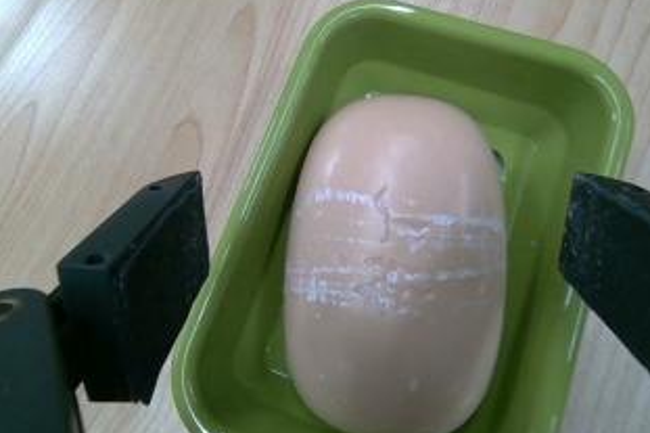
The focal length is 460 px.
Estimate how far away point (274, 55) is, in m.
0.172
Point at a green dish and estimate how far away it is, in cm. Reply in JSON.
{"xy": [542, 97], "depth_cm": 13.1}
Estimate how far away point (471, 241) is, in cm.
10.4
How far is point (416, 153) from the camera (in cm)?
10.2
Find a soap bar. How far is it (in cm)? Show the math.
Position in the image: (398, 258)
Opposite edges: (287, 267), (504, 267)
Span in the image = 504 − 287 = 217 px
Real span ≈ 5.4 cm
Distance from the camera = focal length × real span ÷ span in the image = 460 × 5.4 ÷ 217 = 11.4 cm
